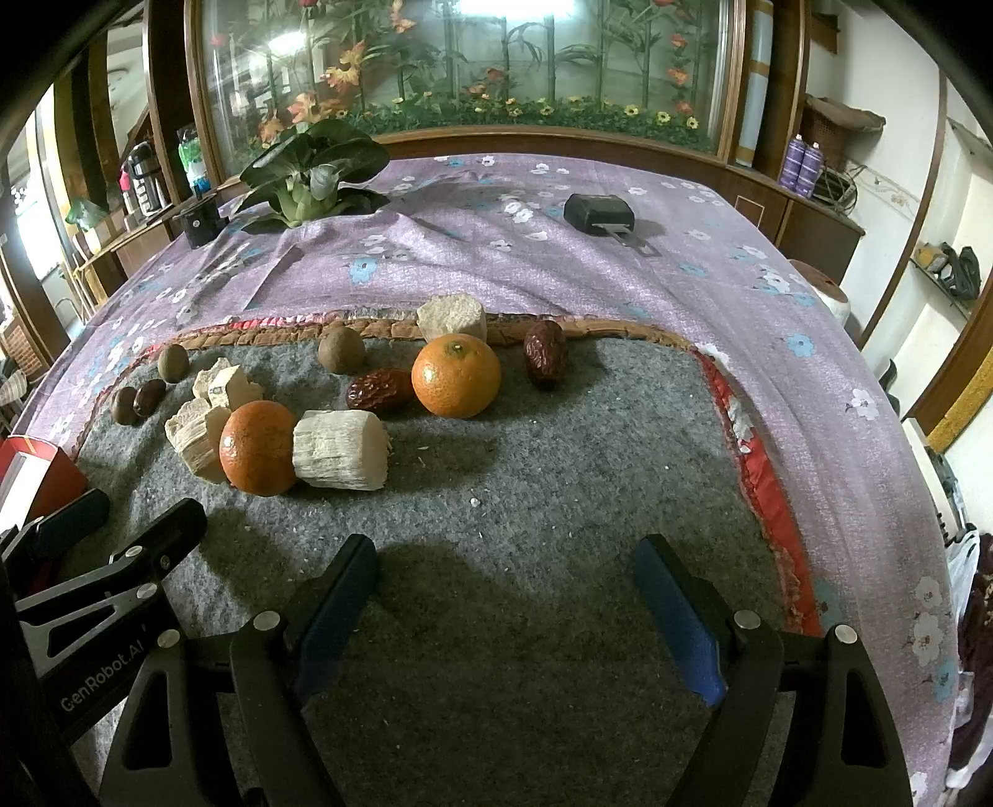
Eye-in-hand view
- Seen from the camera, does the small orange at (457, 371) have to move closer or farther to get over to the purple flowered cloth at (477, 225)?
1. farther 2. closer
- 1
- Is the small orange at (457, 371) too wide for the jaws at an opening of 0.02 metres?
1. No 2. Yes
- 2
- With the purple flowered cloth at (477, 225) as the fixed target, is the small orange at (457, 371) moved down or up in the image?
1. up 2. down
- 1
